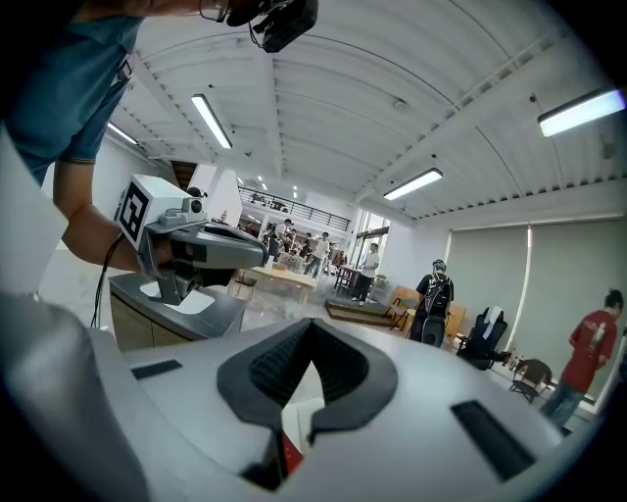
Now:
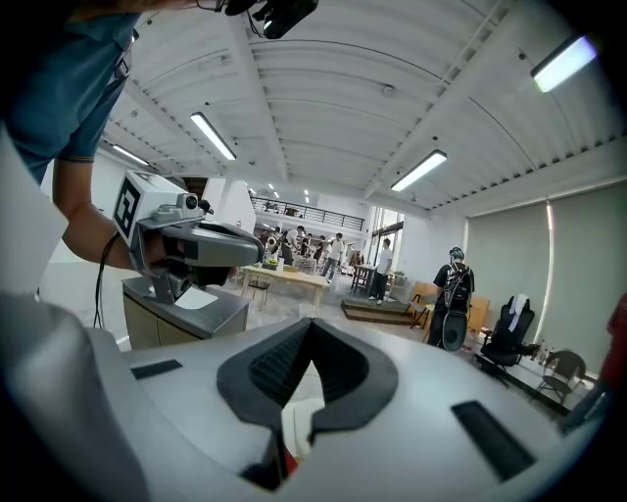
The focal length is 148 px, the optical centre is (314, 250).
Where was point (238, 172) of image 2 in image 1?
[231, 161]
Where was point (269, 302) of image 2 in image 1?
[255, 299]
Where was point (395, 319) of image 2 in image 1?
[376, 320]
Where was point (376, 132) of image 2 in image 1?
[379, 142]
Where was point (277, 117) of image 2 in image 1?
[282, 111]
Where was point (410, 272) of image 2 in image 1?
[392, 276]
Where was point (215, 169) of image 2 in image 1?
[206, 155]
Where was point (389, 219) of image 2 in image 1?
[375, 223]
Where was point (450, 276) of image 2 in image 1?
[431, 284]
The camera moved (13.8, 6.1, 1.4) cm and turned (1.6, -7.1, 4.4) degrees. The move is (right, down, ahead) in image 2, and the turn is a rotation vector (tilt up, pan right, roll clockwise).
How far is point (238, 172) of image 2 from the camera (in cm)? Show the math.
Match in image 1: (231, 161)
Lens distortion: too large to triangulate
Estimated depth ≈ 320.7 cm
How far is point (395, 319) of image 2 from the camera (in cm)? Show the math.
Match in image 1: (376, 320)
Lens distortion: too large to triangulate
Estimated depth ≈ 272.8 cm
